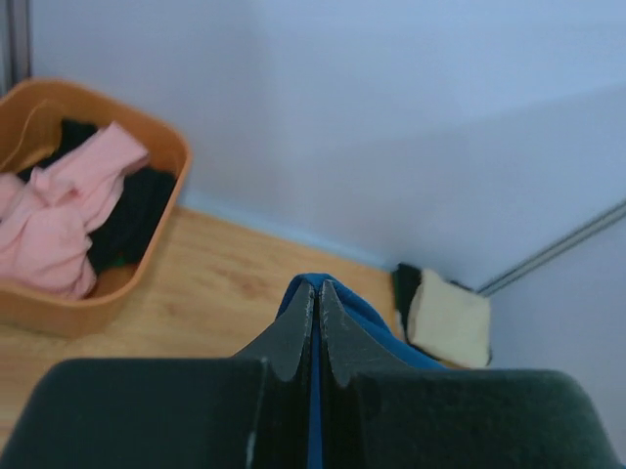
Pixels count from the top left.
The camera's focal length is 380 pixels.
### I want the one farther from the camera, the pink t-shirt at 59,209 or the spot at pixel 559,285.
The spot at pixel 559,285.

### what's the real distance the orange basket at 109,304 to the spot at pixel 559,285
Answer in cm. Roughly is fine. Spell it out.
One hundred centimetres.

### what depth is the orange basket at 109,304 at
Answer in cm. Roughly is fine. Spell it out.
Forty-nine centimetres.

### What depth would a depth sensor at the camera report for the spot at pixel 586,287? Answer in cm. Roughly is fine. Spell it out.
Ninety centimetres.

